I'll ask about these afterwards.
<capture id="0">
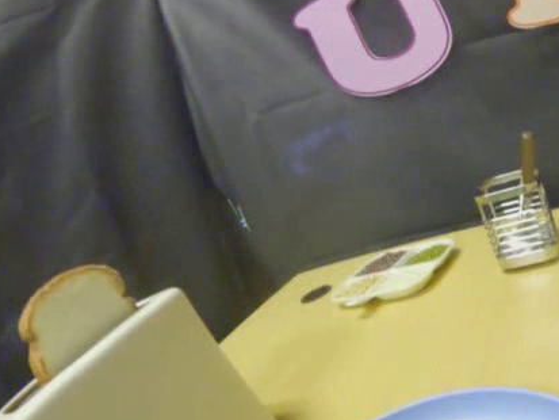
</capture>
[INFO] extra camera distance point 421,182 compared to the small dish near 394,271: 26.5 cm
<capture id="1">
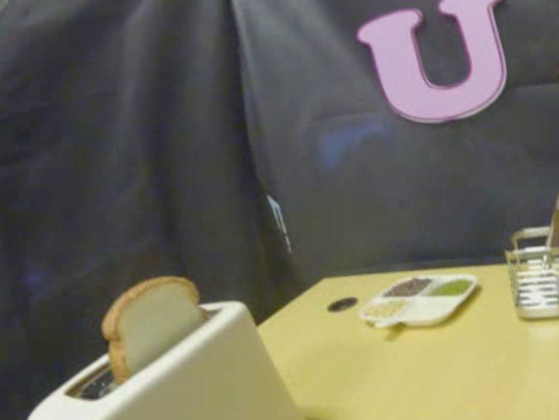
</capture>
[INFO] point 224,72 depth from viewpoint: 119.8 cm
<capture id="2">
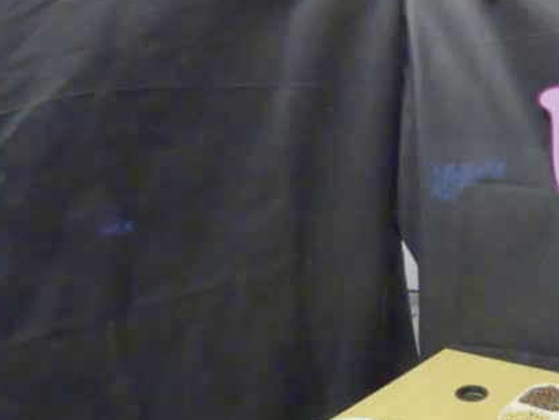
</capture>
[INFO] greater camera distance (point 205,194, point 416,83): Point 416,83
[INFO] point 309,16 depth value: 99.6 cm
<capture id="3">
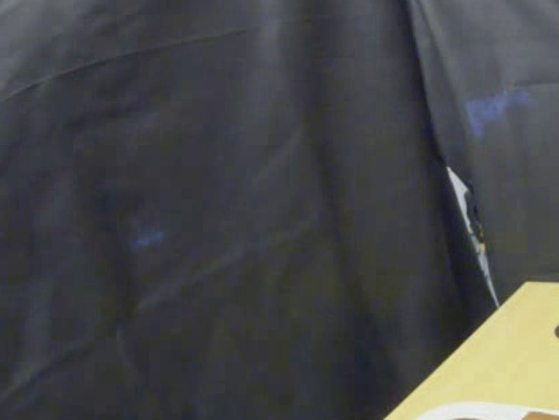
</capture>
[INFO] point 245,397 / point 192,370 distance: 10.1 cm
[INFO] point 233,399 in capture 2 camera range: 81.7 cm
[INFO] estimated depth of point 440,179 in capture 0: 86.6 cm
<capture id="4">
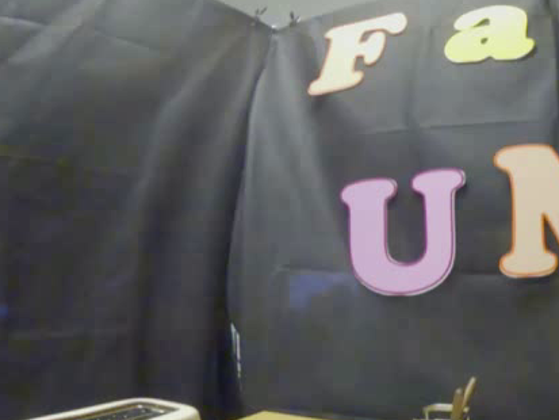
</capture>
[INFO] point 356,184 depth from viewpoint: 121.1 cm
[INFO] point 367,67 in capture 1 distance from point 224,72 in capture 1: 41.0 cm
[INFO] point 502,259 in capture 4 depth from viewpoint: 88.9 cm
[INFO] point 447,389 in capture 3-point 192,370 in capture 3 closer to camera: Point 447,389 in capture 3
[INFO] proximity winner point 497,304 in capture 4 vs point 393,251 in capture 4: Point 497,304 in capture 4
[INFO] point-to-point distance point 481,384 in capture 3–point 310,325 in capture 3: 31.8 cm
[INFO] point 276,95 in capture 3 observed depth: 76.4 cm
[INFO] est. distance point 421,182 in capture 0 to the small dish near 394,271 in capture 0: 33.8 cm
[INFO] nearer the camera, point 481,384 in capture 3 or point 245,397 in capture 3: Point 481,384 in capture 3
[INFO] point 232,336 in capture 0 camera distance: 76.9 cm
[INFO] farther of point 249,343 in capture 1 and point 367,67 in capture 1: Point 367,67 in capture 1
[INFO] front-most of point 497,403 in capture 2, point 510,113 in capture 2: Point 497,403 in capture 2
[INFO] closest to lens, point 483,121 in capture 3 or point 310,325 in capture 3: Point 310,325 in capture 3
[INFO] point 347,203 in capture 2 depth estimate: 100.1 cm
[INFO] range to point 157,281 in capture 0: 97.3 cm
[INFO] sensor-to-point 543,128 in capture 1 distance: 76.0 cm
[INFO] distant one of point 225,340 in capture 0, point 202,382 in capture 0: Point 225,340 in capture 0
